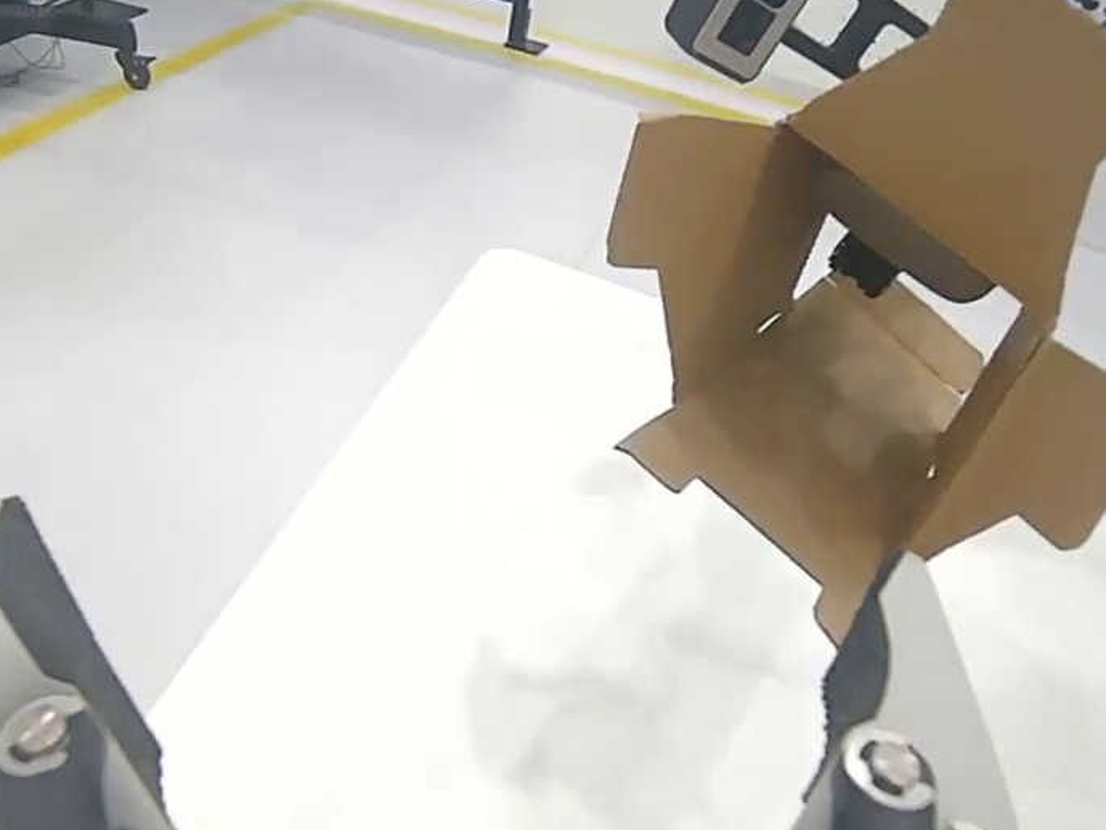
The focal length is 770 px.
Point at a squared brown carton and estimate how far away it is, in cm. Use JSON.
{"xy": [845, 421], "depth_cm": 25.8}
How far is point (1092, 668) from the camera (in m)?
0.480
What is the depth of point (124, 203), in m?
1.768
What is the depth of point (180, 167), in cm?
191.6
